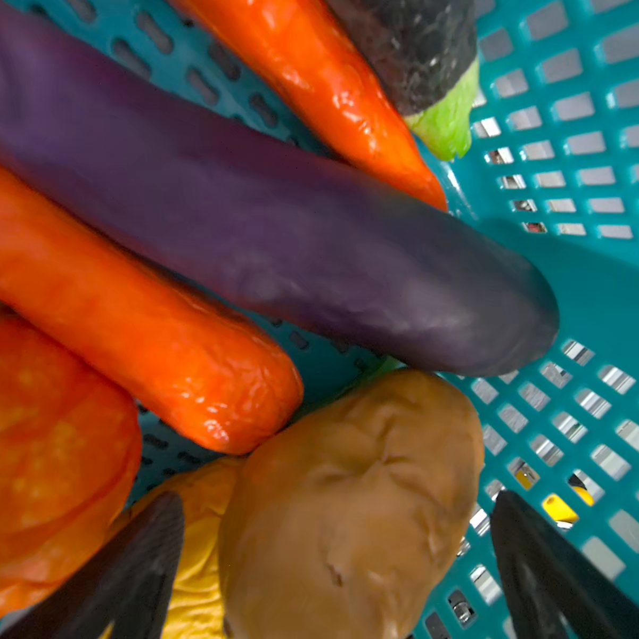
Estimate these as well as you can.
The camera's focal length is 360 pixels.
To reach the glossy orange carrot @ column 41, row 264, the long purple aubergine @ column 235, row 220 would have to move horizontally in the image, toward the left.
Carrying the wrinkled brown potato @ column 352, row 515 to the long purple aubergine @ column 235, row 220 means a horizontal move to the left in the frame.
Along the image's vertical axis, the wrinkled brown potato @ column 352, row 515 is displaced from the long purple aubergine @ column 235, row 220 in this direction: down.
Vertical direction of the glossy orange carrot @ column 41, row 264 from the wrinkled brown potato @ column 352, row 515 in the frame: up
